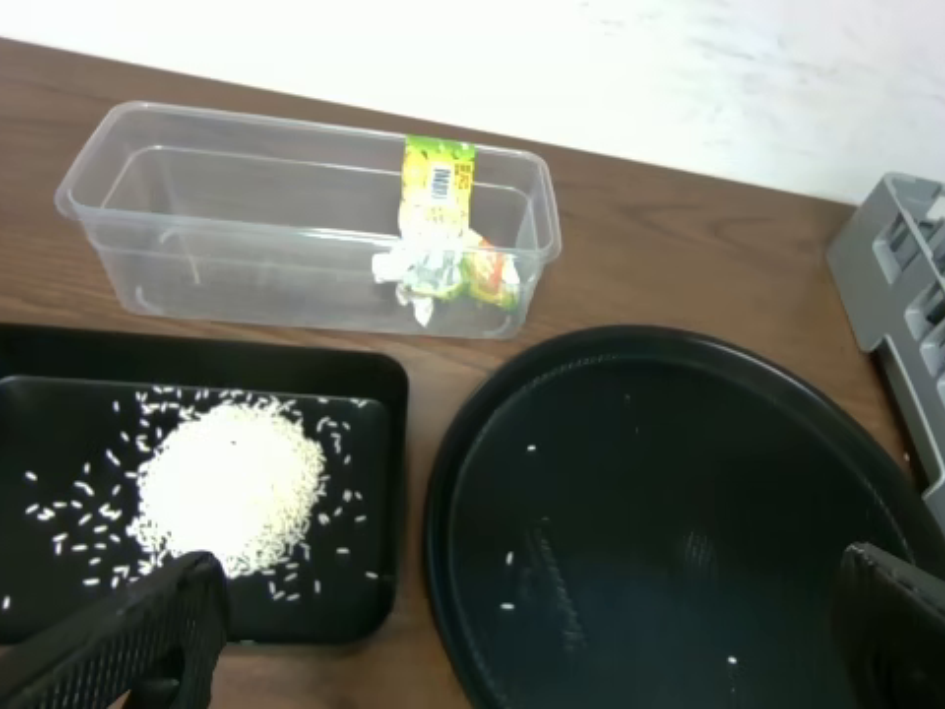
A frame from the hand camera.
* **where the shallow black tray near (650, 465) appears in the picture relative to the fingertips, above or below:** above
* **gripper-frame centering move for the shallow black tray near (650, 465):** 9cm to the right, 20cm down
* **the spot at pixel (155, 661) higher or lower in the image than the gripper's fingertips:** lower
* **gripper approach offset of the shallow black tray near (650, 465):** 30cm
